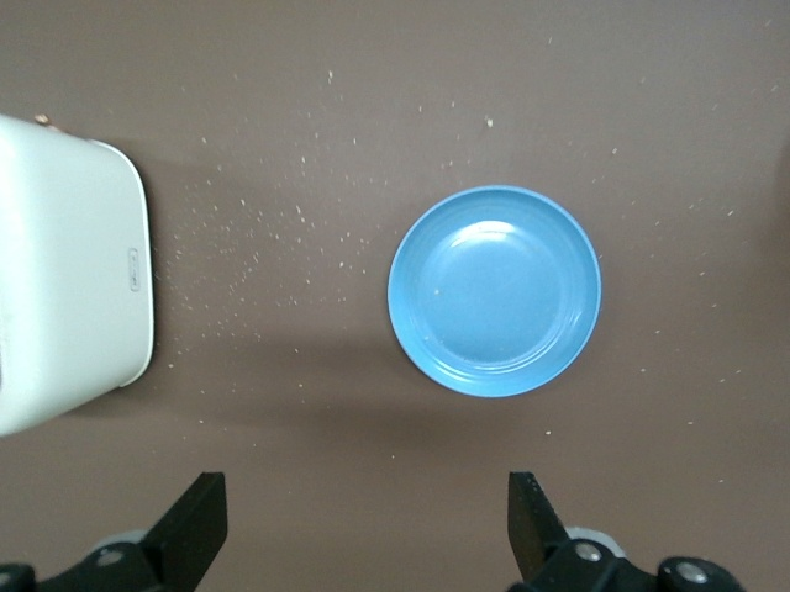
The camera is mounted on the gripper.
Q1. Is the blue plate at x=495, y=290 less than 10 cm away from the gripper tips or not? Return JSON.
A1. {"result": false}

